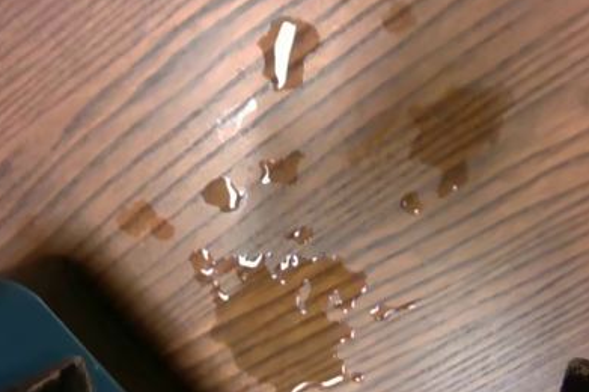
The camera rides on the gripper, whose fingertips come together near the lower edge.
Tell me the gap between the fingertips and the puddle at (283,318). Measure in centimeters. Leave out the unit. 14.9
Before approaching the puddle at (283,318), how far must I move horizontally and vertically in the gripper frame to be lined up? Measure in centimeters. left: 2.0; down: 8.0
